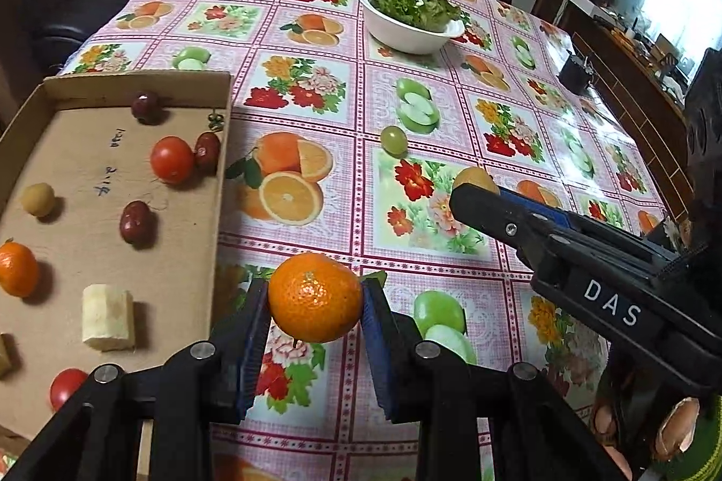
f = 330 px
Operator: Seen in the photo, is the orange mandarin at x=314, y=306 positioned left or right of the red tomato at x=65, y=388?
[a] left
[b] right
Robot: b
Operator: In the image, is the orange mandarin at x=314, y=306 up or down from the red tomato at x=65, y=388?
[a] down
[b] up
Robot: b
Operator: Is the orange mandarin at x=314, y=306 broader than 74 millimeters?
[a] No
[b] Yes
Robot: a
